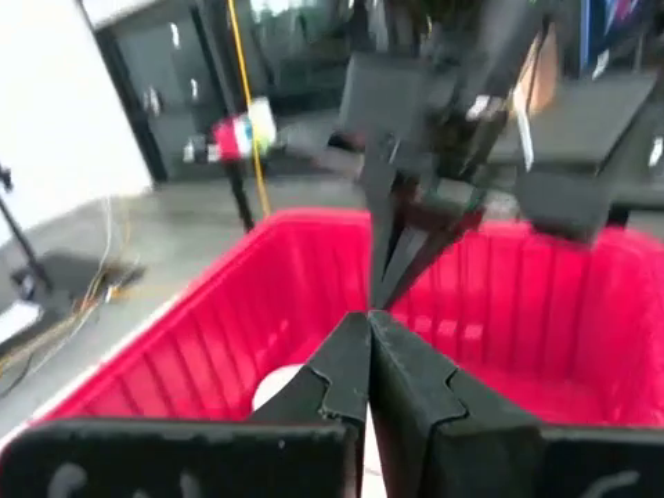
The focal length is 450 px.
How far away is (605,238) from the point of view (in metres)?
0.452

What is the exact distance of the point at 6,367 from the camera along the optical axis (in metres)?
2.616

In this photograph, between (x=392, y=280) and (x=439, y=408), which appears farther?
(x=392, y=280)

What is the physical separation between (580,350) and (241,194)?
2.920 metres

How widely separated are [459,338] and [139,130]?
561.8 centimetres

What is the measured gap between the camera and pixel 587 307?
0.482 meters

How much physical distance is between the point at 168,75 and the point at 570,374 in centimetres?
537.8

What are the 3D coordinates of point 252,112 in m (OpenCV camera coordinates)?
(-0.424, -0.722, 2.373)

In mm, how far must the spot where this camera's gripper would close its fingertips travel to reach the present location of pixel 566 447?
76

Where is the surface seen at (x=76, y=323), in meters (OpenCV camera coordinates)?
(-1.674, 0.485, 2.883)

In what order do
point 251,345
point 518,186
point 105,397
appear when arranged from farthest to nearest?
point 251,345 > point 105,397 > point 518,186

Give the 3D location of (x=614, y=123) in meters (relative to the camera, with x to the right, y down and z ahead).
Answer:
(0.605, -0.268, 0.963)

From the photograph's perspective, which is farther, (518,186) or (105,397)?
(105,397)

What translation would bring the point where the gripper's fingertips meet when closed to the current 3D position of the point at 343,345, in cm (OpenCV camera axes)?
(-0.6, -0.3, -2.7)

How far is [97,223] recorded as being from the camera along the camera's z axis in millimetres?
4675

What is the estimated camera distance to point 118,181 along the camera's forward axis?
16.933 ft

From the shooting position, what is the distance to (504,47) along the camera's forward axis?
0.799 ft

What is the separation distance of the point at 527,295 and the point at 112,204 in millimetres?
5448

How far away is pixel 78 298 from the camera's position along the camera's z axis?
10.439ft

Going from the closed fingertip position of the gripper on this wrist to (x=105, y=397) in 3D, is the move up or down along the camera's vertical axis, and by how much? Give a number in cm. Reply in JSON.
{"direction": "down", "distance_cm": 10.7}

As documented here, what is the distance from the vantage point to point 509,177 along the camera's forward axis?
0.238 metres

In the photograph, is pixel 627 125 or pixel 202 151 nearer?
pixel 627 125

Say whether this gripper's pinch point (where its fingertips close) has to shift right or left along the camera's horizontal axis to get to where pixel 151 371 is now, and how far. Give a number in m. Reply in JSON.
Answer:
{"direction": "left", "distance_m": 0.180}

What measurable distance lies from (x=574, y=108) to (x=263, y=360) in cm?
100.9

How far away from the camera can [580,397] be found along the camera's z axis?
1.692 feet

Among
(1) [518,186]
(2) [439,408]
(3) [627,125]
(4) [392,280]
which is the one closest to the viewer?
(2) [439,408]

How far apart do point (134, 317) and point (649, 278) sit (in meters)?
2.884
